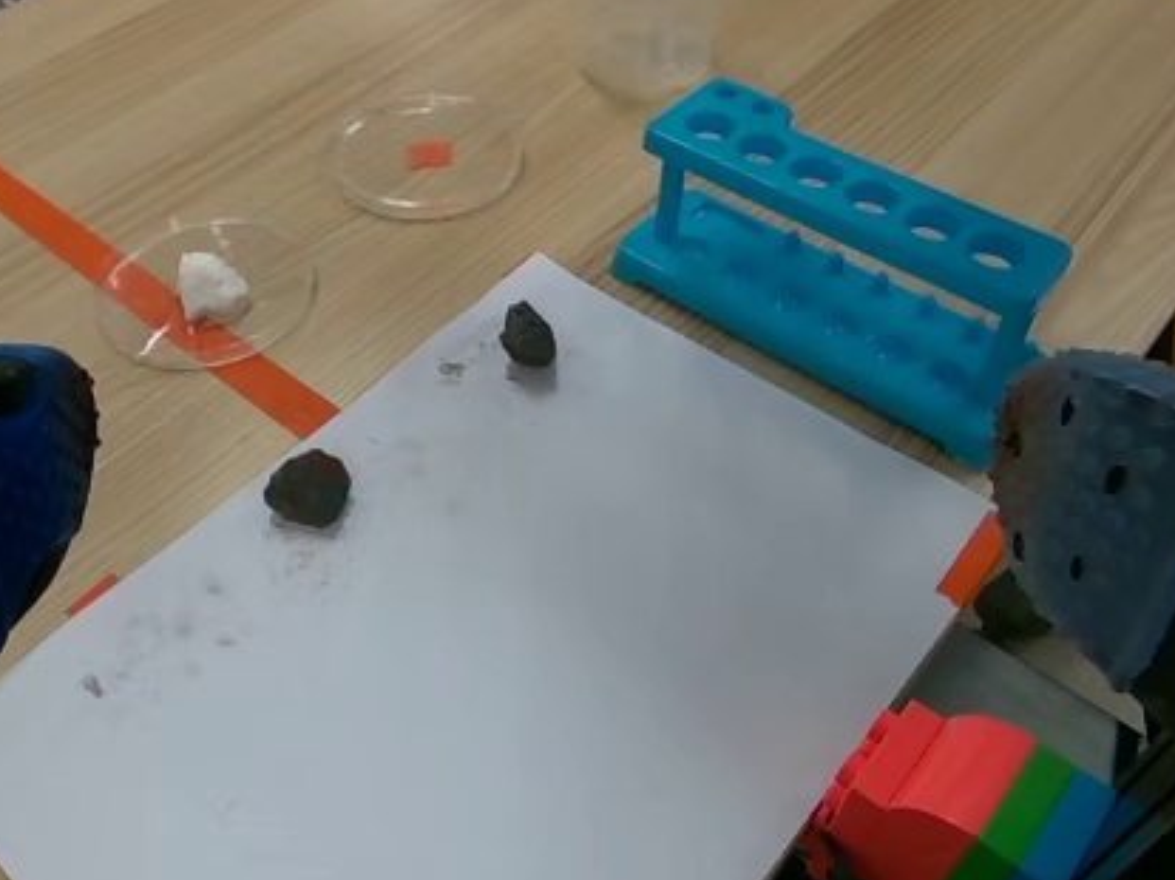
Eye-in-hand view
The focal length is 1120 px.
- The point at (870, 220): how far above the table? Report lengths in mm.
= 76
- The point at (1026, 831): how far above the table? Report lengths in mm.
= 43
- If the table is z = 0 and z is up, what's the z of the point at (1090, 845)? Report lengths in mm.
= 42
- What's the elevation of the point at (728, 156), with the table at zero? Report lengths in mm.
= 75
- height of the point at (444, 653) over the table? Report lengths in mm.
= 0
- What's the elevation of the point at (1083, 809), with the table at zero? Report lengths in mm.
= 47
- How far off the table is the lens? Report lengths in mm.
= 315
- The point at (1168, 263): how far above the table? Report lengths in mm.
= 0
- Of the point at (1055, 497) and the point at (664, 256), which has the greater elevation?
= point at (1055, 497)
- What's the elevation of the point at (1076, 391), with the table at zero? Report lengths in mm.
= 241
